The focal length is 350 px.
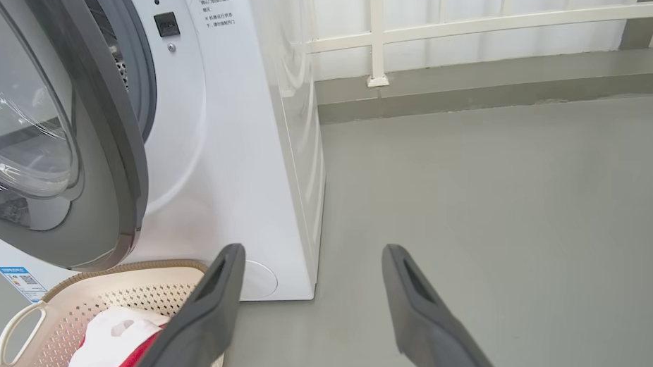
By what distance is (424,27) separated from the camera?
129.2cm

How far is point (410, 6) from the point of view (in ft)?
4.347

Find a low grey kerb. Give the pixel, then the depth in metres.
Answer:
(521, 89), 1.222 metres

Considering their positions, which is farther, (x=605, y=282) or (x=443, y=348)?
(x=605, y=282)

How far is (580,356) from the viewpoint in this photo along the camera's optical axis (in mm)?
505

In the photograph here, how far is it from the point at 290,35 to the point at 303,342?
0.499m

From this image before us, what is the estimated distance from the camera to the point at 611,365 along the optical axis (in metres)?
0.487

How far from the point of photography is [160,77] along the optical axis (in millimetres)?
418

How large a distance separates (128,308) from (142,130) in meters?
0.335

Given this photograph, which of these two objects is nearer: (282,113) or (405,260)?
(405,260)

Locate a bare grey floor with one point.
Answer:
[521, 226]

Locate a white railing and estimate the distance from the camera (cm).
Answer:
[374,15], 125.5 cm

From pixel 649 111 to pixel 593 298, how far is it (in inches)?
33.20

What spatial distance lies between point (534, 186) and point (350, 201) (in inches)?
17.25

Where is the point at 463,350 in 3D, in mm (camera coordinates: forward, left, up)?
(72, -29, -35)

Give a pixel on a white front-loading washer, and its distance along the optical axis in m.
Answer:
(246, 157), 0.451 m

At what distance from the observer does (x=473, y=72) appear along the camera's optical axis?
136.9 cm

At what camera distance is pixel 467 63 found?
4.867 feet

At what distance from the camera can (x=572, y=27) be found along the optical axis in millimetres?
1391

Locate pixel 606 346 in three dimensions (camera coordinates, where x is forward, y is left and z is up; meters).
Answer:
(0.512, -0.424, -0.246)

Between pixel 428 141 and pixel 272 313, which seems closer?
pixel 272 313
